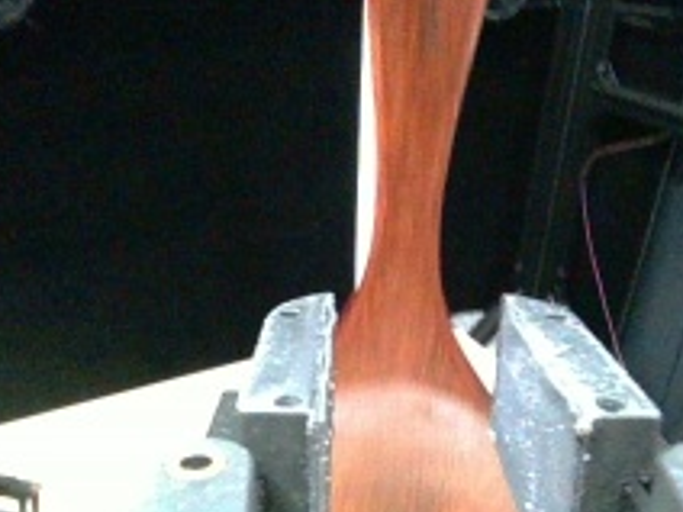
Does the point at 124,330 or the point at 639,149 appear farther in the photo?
the point at 639,149

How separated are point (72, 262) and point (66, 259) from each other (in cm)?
1.2

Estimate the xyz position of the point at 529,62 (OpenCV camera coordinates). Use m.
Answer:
(0.356, -0.363, 1.341)

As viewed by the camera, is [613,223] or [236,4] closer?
[236,4]

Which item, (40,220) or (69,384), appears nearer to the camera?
(40,220)

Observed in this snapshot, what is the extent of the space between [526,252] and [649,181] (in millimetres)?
271

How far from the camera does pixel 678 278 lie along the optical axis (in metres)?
1.356

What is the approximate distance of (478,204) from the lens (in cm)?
143.4

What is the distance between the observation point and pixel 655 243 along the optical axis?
1.384 metres

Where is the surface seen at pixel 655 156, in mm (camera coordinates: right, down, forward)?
(593, -187, 1327)

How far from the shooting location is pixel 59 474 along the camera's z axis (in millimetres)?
513

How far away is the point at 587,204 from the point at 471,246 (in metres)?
0.250

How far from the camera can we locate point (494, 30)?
4.213 ft

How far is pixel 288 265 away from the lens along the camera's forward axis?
4.330 ft

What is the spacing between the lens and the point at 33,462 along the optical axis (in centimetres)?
52.4

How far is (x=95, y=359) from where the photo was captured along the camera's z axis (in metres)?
1.205

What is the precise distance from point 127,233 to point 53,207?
0.122 meters

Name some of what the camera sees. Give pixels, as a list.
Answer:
- reddish-brown wooden spoon (423,462)
